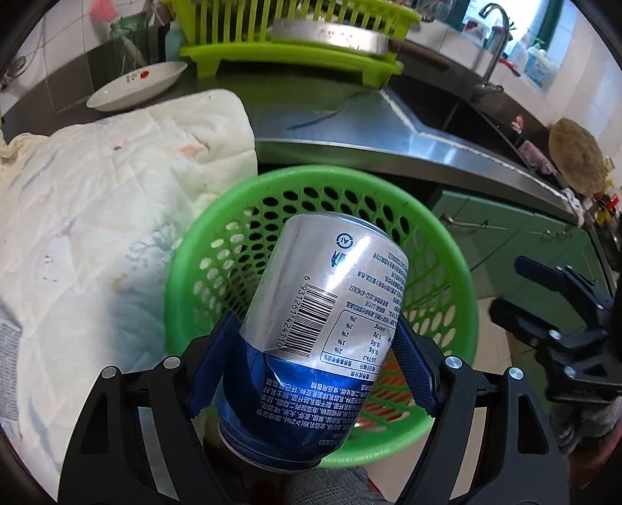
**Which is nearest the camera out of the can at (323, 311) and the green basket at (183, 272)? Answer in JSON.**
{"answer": "can"}

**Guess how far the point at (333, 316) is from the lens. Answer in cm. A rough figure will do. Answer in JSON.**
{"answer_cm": 8}

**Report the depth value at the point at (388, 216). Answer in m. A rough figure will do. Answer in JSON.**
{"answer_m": 0.27}

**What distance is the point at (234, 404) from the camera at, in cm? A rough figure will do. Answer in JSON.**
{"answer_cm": 8}

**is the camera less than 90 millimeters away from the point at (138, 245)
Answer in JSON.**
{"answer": false}

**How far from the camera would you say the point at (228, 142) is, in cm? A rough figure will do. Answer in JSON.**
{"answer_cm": 19}

